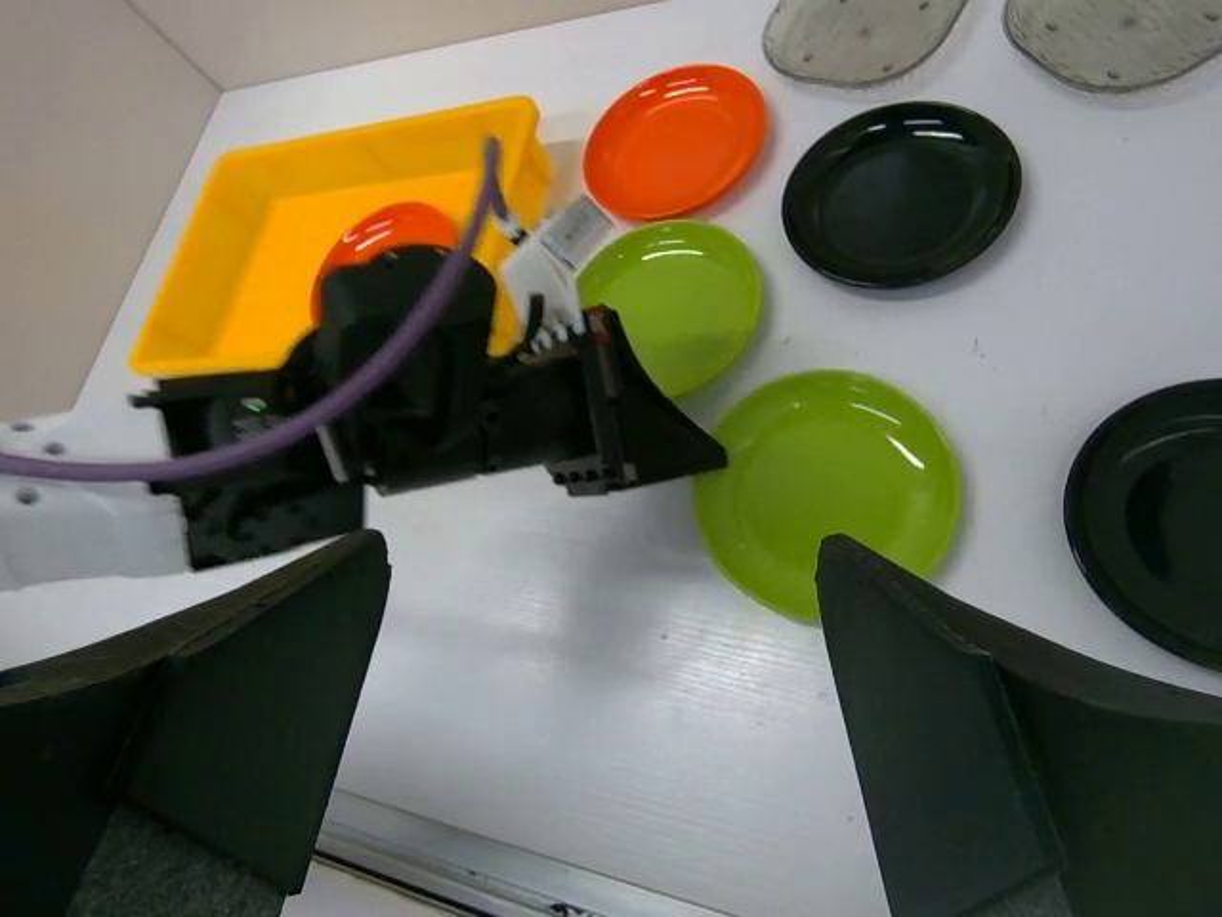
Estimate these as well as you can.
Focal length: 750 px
Seen from the camera, of the green plate near column 833, row 449 and the orange plate near column 680, row 134 the further one is the orange plate.
Seen from the camera, of the black plate near column 905, row 191 and the plastic bin the further one is the plastic bin.
To fit around the orange plate near column 680, row 134, the fingers should spread 0.15 m.
Edge to edge, the black plate near column 905, row 191 spans 0.15 m.
The segment joining the black plate near column 905, row 191 and the orange plate near column 680, row 134 has a length of 0.19 m.
